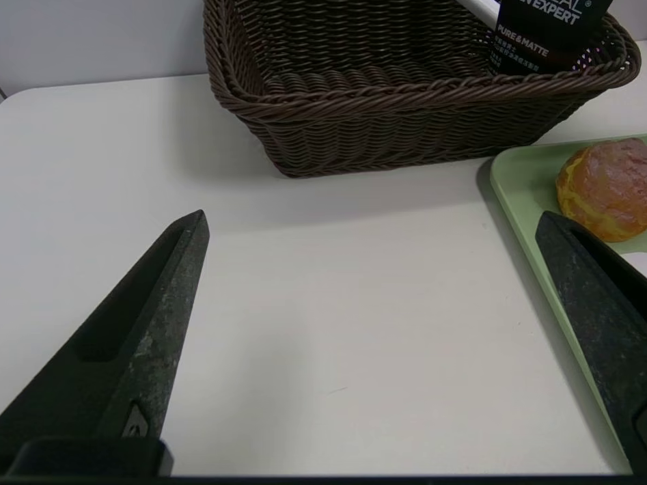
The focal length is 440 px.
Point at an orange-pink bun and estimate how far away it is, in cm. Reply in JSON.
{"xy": [617, 188], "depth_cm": 29.2}
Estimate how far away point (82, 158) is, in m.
0.375
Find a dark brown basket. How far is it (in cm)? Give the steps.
Pixel: (378, 109)
Endpoints: (210, 85), (623, 85)
Size in the image = 623 - 210 = 413 px
Physical size: about 27.0 cm
Depth = focal length * physical size / size in the image = 440 * 27.0 / 413 = 28.8 cm
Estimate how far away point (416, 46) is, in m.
0.438
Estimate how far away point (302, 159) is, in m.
0.332
